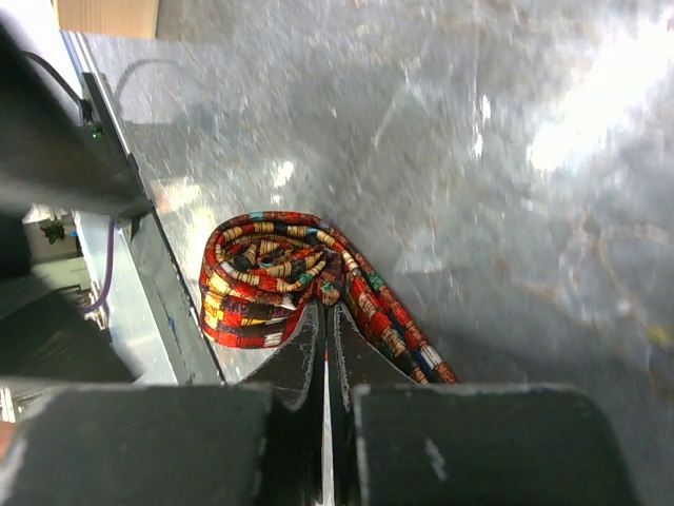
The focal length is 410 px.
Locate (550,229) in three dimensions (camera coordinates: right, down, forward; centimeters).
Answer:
(4.7, -0.5, 8.9)

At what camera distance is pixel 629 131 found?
2.92 inches

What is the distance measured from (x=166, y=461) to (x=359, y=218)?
114 mm

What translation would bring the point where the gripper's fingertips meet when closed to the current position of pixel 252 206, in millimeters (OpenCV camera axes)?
(-39, -44, 53)

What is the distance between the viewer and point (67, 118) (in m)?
0.126

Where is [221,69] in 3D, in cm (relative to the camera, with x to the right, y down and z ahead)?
(-5.5, -9.0, 19.9)

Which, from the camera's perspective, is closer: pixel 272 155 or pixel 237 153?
pixel 272 155

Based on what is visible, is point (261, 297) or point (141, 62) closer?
point (261, 297)

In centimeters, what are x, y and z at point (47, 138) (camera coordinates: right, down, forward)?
(-8.2, -3.3, 11.6)

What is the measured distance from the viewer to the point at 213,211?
0.244 metres

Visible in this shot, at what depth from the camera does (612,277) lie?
0.081 metres

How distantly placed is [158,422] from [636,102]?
88 mm

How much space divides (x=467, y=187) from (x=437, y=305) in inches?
1.41

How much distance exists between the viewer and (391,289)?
0.134 meters

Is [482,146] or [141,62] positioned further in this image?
[141,62]

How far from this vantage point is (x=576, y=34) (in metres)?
0.078

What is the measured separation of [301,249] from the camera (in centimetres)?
14.7

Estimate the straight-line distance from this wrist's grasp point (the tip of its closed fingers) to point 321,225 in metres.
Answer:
0.031

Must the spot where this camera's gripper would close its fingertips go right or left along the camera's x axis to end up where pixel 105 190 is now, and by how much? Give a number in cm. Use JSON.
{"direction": "left", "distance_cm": 6.1}

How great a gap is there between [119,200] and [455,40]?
9.6 cm

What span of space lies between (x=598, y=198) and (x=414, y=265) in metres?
0.054

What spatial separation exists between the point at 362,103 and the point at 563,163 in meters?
0.064

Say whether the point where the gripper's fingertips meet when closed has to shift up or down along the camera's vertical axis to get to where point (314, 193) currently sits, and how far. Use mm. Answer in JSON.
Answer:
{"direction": "up", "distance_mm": 44}

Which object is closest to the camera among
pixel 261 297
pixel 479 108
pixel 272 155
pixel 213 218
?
pixel 479 108

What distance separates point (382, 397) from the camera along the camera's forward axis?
0.034 metres

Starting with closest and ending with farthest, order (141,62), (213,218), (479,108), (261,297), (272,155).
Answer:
(479,108) → (261,297) → (272,155) → (213,218) → (141,62)

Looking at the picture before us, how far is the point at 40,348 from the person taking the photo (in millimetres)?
168
